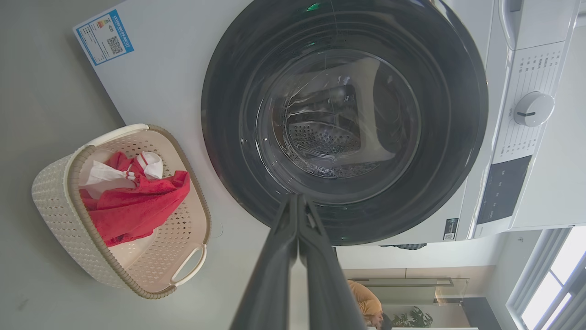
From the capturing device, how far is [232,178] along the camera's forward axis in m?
0.364

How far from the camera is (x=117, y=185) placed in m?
0.309

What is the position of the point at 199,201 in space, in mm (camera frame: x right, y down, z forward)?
(-158, 70, 387)

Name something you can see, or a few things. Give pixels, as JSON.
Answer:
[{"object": "red clothes", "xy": [132, 206]}, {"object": "cream basket", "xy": [59, 220]}, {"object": "white washing machine", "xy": [173, 69]}]

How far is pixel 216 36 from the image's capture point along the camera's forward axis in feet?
0.882

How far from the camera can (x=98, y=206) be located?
29.9 cm

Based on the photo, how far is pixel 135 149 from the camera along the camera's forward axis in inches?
13.20

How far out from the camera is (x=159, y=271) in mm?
373

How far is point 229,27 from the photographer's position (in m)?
0.261

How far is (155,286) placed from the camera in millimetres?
347
